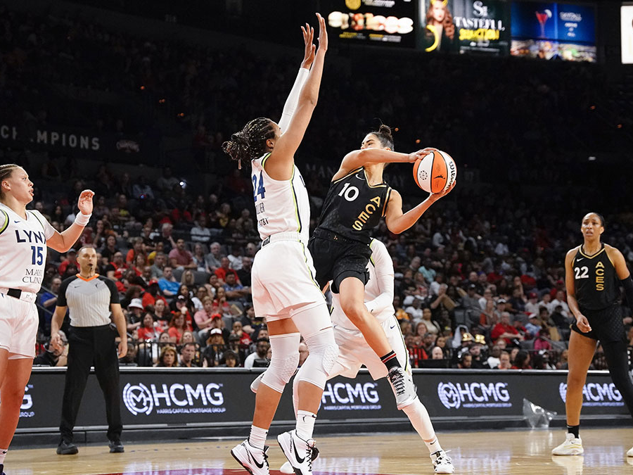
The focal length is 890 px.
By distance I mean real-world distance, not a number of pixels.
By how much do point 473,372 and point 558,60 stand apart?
17.7 m

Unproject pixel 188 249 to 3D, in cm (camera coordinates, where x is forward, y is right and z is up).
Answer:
(1791, -258, -24)

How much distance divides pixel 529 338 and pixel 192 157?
9.41 metres

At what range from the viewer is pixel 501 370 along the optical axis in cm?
1364

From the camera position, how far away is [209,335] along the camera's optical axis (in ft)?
43.7

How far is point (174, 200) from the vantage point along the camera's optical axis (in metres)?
19.8

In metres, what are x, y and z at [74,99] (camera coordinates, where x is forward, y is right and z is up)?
(21.15, -5.80, 3.30)

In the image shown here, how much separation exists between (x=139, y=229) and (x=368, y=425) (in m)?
7.44

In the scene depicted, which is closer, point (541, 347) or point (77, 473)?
point (77, 473)

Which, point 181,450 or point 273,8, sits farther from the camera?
point 273,8

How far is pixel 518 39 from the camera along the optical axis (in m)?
27.6

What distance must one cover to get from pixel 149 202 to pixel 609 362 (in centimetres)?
1248

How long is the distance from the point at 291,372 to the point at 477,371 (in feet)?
27.6

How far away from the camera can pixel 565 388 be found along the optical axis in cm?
1421

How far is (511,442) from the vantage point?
400 inches

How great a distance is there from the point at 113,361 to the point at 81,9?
53.1 feet

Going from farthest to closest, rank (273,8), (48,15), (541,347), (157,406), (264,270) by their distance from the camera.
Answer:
(273,8) > (48,15) > (541,347) > (157,406) > (264,270)

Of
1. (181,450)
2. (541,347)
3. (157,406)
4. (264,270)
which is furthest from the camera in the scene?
(541,347)

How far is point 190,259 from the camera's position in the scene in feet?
54.4

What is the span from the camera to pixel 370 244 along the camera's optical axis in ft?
21.4

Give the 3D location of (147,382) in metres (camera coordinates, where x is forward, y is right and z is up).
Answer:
(10.69, -2.05, -1.75)

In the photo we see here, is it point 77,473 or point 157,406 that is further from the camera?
point 157,406

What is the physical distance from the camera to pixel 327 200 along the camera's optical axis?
651 centimetres
